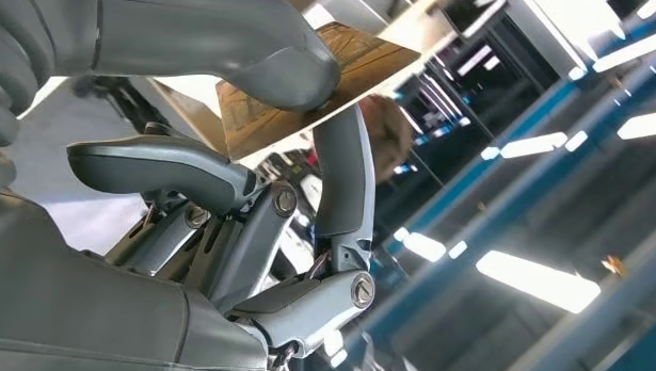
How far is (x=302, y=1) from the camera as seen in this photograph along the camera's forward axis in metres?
0.387

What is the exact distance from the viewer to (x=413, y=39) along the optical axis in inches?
113.33

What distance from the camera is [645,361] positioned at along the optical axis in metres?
1.957

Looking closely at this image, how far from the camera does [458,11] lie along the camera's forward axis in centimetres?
287.6

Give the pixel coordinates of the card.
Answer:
(362,65)

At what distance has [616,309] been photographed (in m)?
2.198
